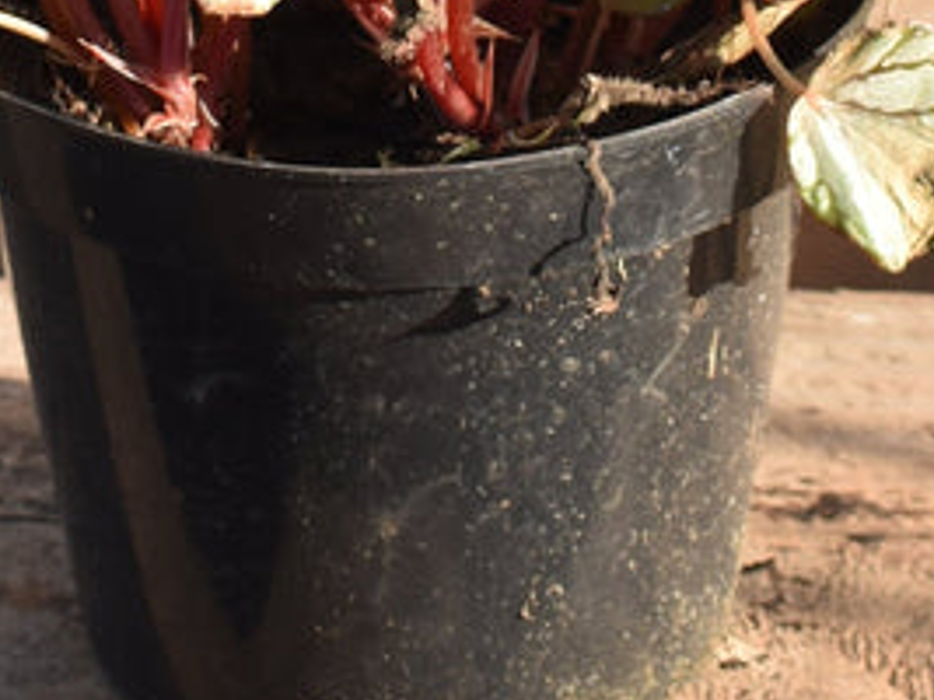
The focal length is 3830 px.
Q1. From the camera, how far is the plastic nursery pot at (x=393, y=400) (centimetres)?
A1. 55.9

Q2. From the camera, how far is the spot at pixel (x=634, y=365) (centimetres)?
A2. 56.9

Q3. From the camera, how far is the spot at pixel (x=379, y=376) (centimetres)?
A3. 55.7

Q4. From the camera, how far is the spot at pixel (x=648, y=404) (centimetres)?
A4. 57.5

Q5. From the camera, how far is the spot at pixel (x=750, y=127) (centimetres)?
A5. 56.0

